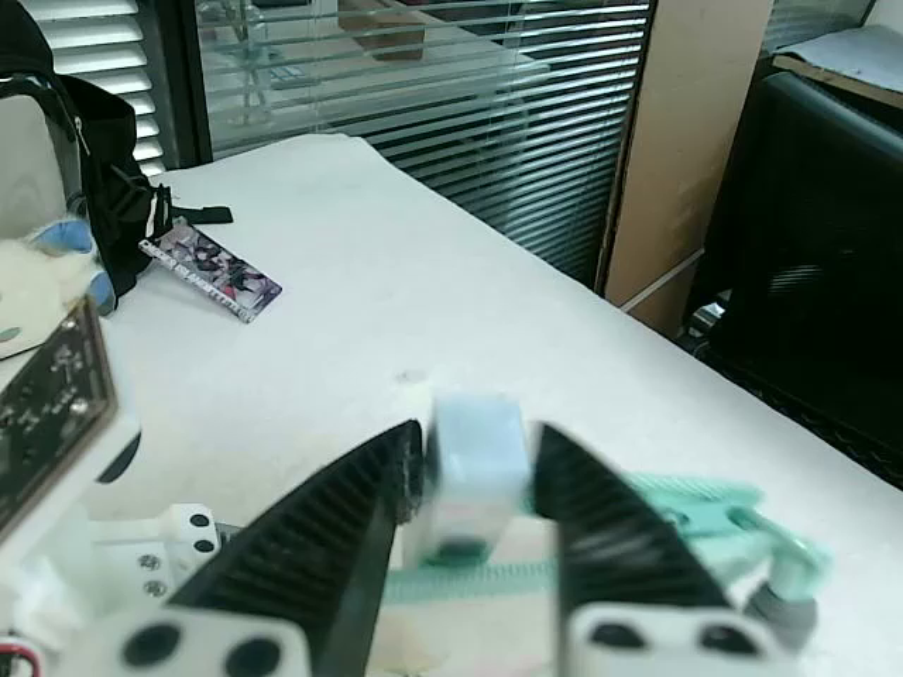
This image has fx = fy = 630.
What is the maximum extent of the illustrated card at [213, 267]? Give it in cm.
9 cm
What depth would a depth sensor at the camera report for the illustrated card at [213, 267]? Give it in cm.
49 cm
